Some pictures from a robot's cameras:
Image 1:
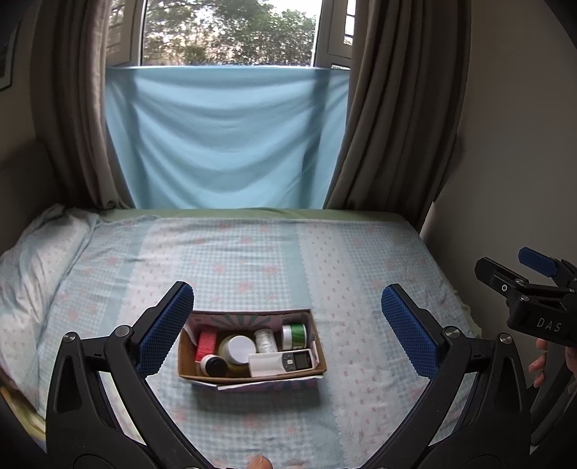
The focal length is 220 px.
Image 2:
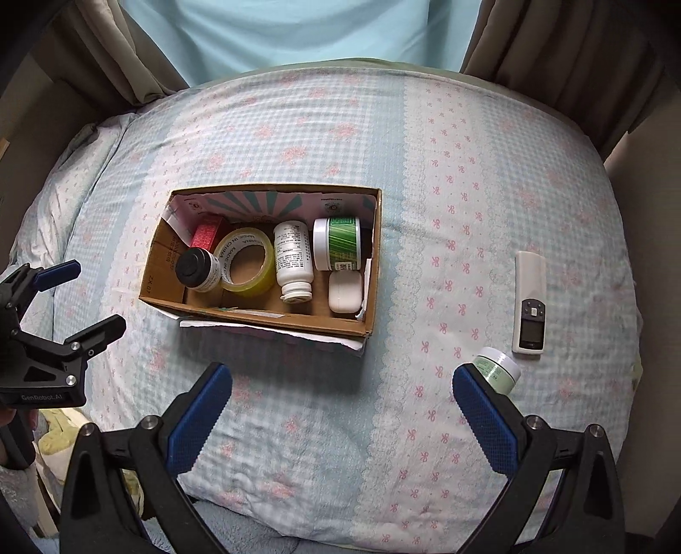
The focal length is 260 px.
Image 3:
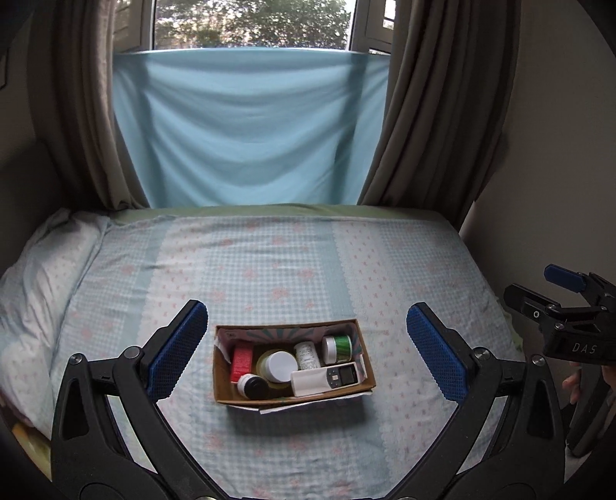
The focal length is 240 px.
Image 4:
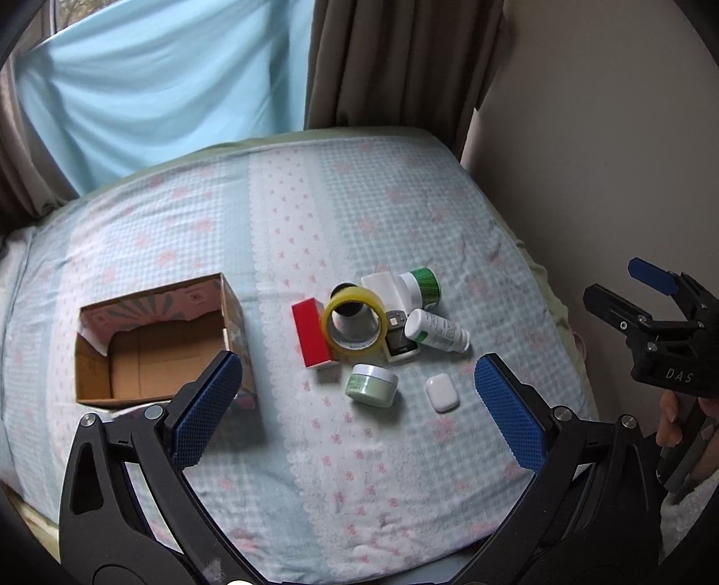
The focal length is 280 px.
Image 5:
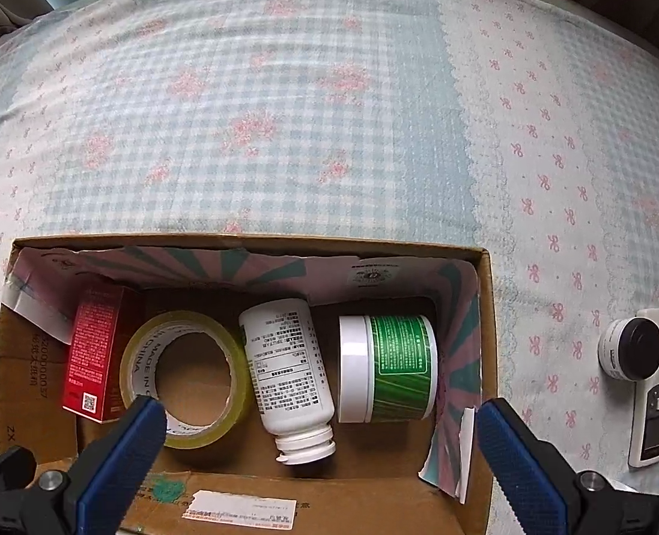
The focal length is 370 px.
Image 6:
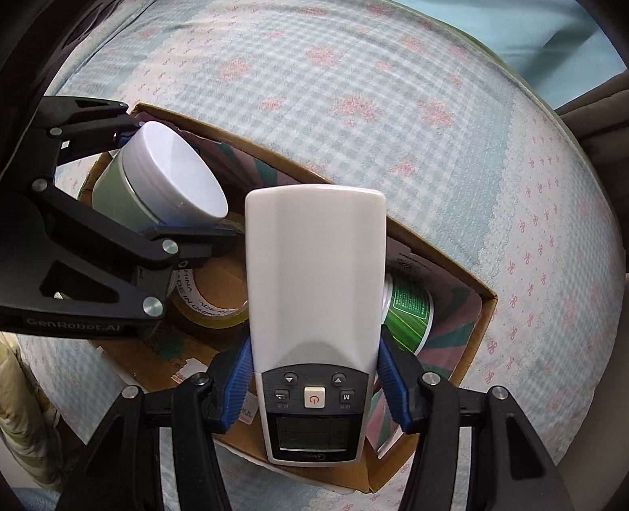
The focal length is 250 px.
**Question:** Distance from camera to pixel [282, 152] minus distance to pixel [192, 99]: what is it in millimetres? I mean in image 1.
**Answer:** 237 mm

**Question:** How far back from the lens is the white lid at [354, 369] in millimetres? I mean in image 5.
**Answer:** 200 mm

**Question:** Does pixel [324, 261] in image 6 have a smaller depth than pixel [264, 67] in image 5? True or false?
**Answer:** true

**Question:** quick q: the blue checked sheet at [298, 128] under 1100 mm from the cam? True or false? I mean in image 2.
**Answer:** true

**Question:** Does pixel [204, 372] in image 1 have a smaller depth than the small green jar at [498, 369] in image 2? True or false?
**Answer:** false

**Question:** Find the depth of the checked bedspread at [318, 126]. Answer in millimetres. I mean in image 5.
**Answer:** 321 mm

